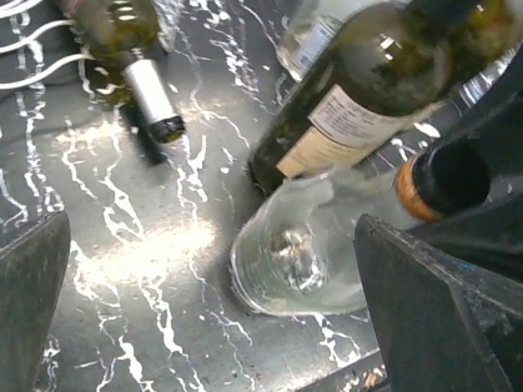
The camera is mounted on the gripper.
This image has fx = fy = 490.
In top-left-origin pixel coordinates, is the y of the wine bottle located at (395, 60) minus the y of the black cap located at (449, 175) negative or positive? negative
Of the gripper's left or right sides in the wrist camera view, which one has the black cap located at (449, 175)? right
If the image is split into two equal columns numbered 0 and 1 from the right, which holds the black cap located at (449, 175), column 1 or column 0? column 0
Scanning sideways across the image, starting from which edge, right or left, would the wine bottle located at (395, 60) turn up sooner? right
